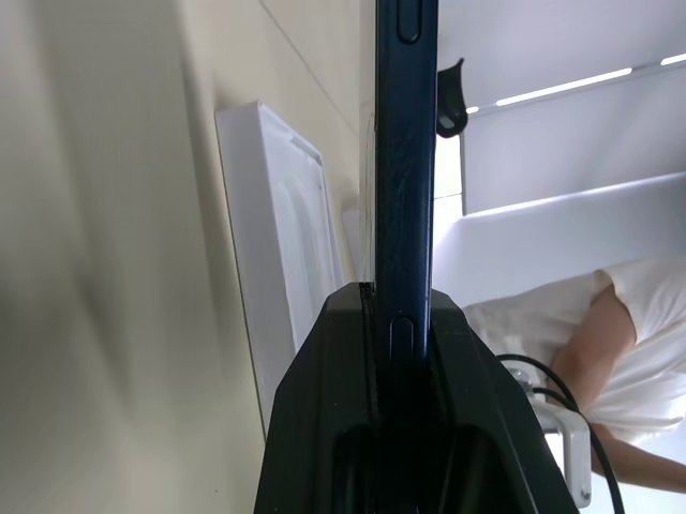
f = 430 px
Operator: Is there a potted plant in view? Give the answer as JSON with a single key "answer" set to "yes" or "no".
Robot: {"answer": "no"}
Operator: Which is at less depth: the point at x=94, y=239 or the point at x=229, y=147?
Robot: The point at x=94, y=239.
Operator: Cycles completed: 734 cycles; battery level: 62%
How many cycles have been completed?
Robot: 734 cycles
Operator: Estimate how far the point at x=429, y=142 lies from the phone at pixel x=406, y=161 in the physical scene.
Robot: 0.5 cm.
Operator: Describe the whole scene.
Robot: A black gripper holds a thin, dark, phone-like object edge-on in front of the camera. Beside it, a shallow white tray sits on a cream surface. On the right, a person in a light short-sleeved top is near some white equipment with black cables, in a bright, mostly white room.
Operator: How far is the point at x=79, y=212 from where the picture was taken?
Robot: 11.1 cm.
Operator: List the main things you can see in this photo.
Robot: Dark phone-like object, black gripper, white tray, person, cables
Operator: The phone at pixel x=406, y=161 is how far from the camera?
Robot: 6.7 cm.
